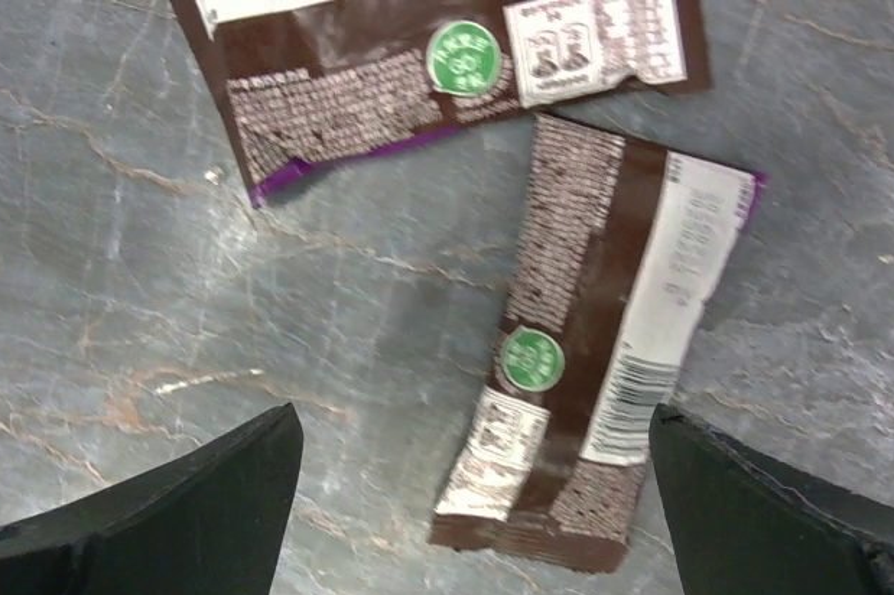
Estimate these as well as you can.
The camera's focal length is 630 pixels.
Question: Looking at the image, does the dark packet at (639,210) sit to the right of the end effector?
Answer: yes

Question: How far is the dark packet at (639,210) from where the picture was taken? Measure in centimeters.
Answer: 15.4

